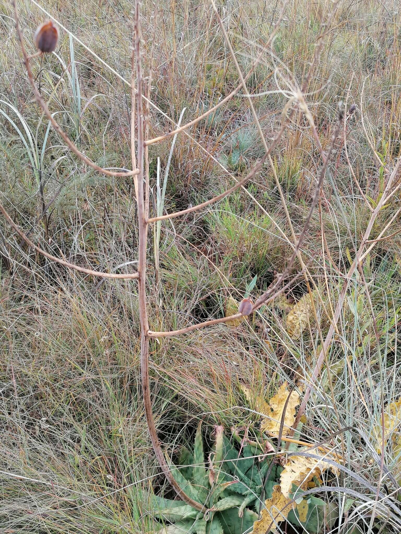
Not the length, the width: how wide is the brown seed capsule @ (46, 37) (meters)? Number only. 0.02
